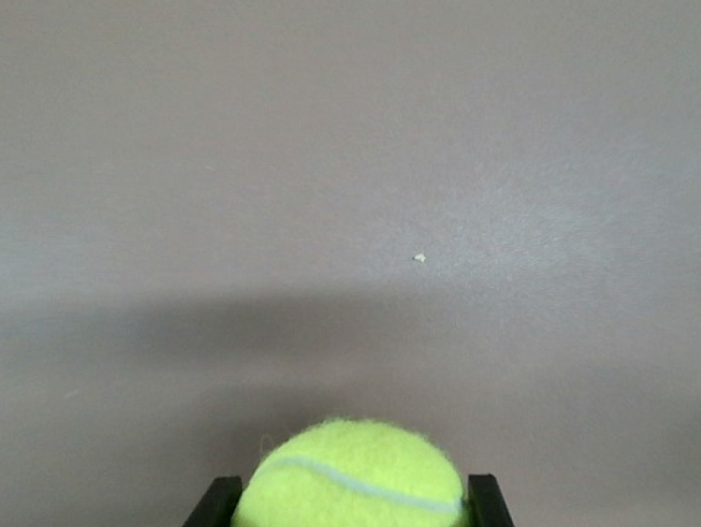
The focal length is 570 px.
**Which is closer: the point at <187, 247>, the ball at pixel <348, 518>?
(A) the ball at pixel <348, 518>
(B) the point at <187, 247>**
A

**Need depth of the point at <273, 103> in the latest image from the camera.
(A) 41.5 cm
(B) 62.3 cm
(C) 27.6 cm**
C

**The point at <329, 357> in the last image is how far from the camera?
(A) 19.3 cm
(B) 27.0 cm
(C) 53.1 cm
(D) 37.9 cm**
B

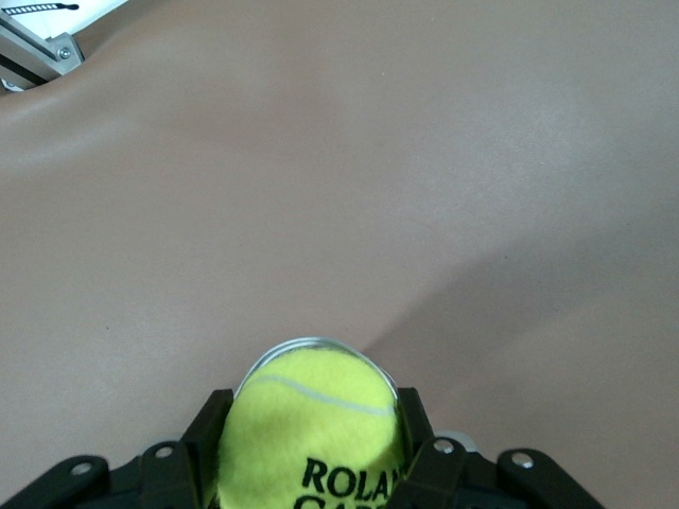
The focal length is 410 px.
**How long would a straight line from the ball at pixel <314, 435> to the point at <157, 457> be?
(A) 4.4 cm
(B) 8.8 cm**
A

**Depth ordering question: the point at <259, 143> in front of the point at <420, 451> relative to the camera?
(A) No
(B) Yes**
A

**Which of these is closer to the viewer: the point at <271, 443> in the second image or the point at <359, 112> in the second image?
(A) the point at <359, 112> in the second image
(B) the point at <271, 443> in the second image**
B

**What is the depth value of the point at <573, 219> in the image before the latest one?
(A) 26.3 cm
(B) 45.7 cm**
A

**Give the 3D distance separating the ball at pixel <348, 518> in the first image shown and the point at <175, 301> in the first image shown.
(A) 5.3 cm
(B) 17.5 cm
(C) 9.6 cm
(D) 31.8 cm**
B

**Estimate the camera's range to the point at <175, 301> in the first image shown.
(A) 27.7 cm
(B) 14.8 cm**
A

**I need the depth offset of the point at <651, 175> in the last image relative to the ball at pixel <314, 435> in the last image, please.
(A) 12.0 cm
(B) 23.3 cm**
B

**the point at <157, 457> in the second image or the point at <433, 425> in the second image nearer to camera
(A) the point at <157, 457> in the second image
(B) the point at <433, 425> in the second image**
A

